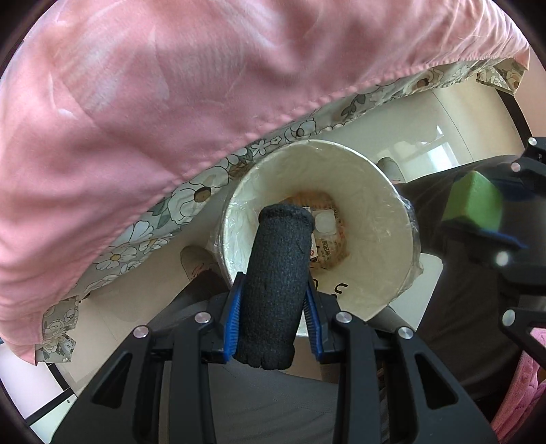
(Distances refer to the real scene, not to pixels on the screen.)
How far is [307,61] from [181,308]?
0.327m

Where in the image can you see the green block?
(473, 202)

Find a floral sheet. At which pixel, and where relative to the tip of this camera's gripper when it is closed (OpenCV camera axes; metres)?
(191, 198), offset (-0.101, -0.069, 0.107)

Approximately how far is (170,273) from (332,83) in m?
0.615

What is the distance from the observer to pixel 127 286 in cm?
57.3

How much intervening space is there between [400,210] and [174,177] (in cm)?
25.4

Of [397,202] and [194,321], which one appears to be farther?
[397,202]

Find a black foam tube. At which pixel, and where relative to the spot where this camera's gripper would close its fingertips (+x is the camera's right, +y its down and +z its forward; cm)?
[278, 270], offset (0.2, -1.4, -3.4)

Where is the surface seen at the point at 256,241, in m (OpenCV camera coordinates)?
(-0.010, 0.008, 0.110)

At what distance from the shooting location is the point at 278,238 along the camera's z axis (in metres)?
0.104

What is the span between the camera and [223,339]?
2.76 inches

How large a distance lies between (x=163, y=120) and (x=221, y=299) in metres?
0.096

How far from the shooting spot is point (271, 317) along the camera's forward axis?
8.7 centimetres

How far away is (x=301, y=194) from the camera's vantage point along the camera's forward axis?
493mm

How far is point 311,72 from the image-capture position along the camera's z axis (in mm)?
106

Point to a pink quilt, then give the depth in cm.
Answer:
[171, 102], 8.1 cm

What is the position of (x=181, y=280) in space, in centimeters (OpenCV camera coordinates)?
(-27.8, 16.0, 55.9)

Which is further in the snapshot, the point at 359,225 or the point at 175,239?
the point at 175,239

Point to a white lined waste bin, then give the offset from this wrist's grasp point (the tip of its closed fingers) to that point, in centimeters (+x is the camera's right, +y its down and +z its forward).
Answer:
(382,239), offset (16.5, -1.5, 16.0)

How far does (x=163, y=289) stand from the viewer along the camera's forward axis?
0.566 m

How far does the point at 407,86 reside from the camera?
8.37 inches
